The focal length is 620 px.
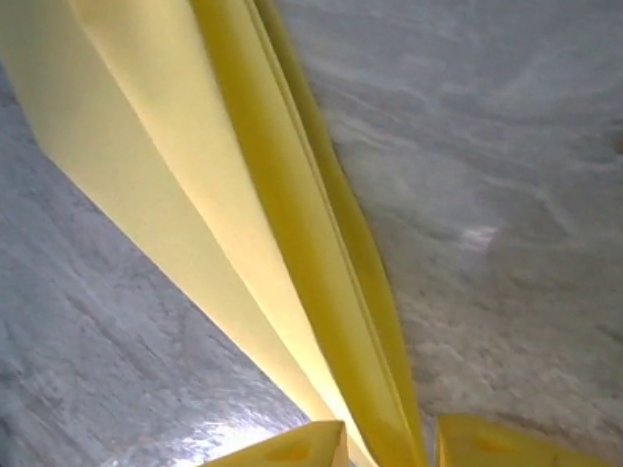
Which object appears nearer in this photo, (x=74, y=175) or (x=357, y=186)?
(x=357, y=186)

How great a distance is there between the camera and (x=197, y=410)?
16.6cm

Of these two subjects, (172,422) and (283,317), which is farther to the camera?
(172,422)

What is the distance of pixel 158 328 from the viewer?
0.536 feet

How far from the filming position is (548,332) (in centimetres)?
8.3

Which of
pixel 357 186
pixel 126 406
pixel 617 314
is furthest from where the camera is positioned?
pixel 126 406

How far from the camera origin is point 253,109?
103 mm

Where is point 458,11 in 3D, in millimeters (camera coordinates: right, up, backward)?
(18, 28, -75)

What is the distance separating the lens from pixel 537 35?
0.069 meters

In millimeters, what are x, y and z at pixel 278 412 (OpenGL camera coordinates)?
(-7, -39, -139)

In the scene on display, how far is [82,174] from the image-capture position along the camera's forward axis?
0.521ft

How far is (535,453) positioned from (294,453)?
1.21 inches

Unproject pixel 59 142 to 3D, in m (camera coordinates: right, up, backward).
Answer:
(-0.062, 0.023, -0.161)

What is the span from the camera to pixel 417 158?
0.087m

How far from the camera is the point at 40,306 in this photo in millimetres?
216

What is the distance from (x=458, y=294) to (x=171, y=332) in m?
0.089

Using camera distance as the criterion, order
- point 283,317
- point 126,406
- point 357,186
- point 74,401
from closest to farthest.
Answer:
point 357,186 → point 283,317 → point 126,406 → point 74,401

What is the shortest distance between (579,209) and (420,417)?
5.1 cm

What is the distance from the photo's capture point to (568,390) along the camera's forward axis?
8.4cm

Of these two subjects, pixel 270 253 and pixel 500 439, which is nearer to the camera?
pixel 500 439

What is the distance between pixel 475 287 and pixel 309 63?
4.2cm

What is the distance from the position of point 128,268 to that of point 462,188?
0.342ft
